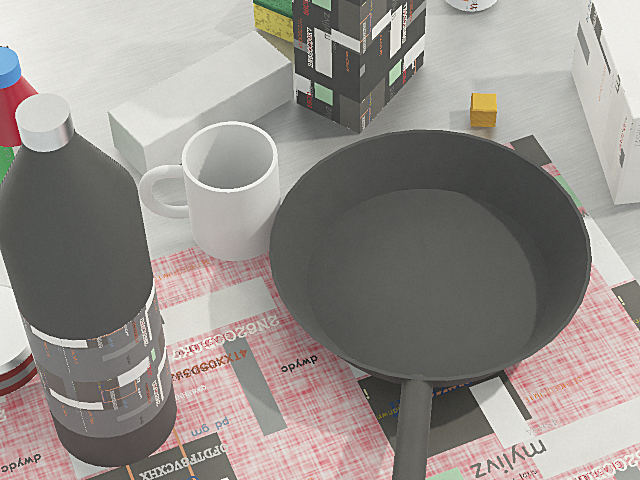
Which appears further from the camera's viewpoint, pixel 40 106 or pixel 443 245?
pixel 443 245

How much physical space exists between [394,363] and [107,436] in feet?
0.716

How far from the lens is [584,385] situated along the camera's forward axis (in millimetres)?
1039

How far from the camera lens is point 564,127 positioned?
1204 millimetres

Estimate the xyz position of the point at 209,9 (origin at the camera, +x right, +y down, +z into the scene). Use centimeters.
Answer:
(-10.1, -21.1, 130.6)

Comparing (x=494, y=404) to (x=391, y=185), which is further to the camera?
(x=391, y=185)

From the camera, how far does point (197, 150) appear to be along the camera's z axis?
110.2 centimetres

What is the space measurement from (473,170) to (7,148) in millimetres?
364

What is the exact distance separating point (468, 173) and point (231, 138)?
193 mm

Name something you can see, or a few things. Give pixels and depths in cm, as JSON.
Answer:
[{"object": "bottle", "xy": [85, 289], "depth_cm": 84.7}]

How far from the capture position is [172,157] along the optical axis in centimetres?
117.3

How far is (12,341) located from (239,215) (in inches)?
7.52

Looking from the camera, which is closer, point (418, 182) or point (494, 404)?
point (494, 404)

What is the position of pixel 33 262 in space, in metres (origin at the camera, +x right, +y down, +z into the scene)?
(-0.166, 0.013, 0.828)

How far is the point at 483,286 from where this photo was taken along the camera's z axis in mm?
1093

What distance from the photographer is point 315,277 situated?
3.615 ft

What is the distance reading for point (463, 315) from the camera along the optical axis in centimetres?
107.6

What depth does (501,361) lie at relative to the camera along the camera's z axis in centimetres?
104.9
